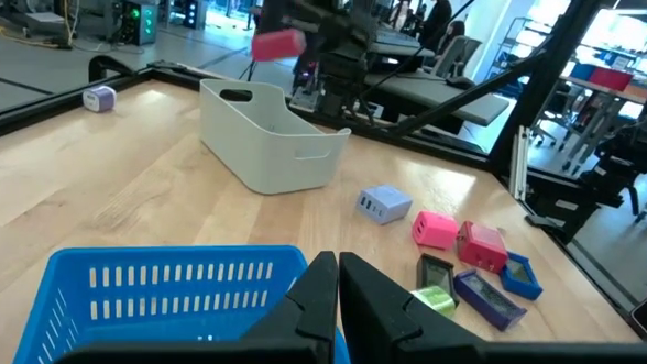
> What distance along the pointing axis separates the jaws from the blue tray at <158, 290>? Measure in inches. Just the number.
4.2
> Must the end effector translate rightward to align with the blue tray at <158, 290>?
Nope.
